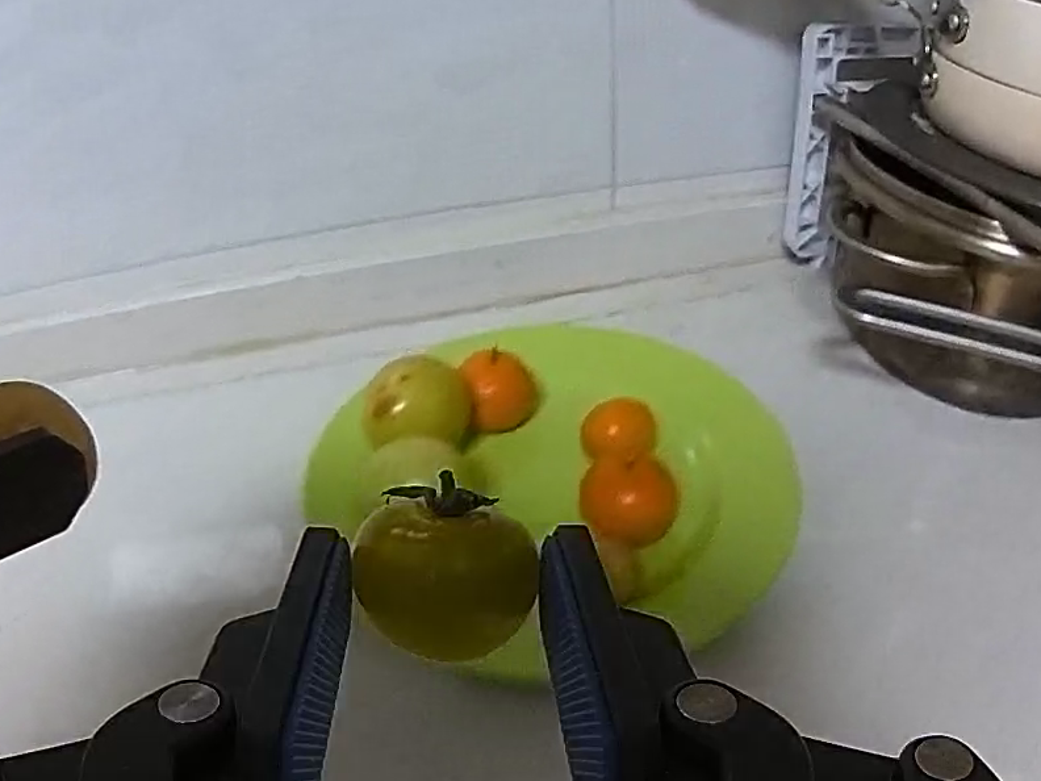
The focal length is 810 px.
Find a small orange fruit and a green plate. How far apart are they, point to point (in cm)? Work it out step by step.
Small orange fruit: pixel (501, 384), depth: about 38.5 cm
Green plate: pixel (728, 456), depth: about 36.2 cm
Gap across the image: about 11.1 cm
Depth gap = 38.5 - 36.2 = 2.3 cm
Total distance = sqrt(gap across the image^2 + depth gap^2) = sqrt(11.1^2 + 2.3^2) = 11.3 cm
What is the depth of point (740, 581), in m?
0.294
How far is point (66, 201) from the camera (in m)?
0.432
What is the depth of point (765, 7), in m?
0.449
